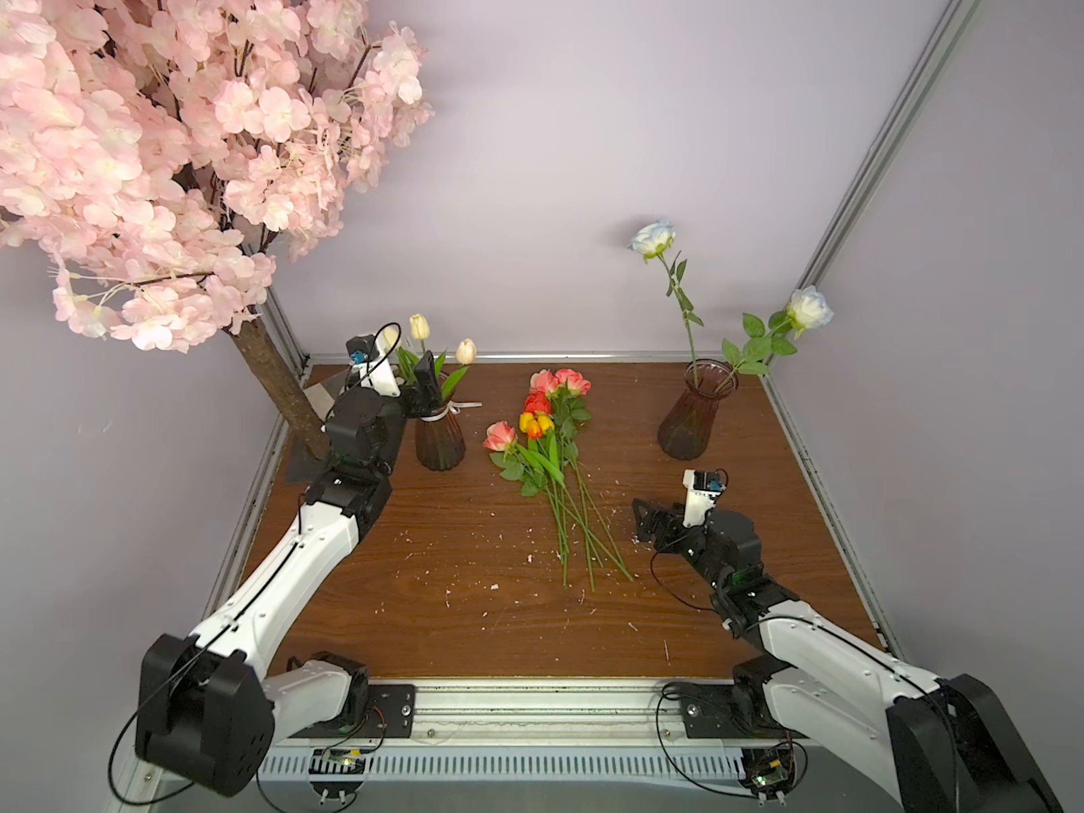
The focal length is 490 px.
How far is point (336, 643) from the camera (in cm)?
83.6
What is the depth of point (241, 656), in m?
0.41
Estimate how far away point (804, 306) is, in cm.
81.3
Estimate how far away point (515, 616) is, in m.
0.84
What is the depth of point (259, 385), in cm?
86.9
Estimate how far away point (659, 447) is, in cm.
105.9
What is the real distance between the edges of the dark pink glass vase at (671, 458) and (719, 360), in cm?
22.6
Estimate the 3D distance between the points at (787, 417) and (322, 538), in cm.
109.5
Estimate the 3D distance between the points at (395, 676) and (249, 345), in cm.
58.3
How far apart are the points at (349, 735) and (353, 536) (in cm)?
38.3
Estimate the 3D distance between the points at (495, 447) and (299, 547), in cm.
57.6
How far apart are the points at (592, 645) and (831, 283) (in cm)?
86.5
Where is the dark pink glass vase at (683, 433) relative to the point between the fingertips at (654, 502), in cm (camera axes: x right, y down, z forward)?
10.1, -11.3, 13.5
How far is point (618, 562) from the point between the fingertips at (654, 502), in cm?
12.8
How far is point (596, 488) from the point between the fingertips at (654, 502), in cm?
14.9
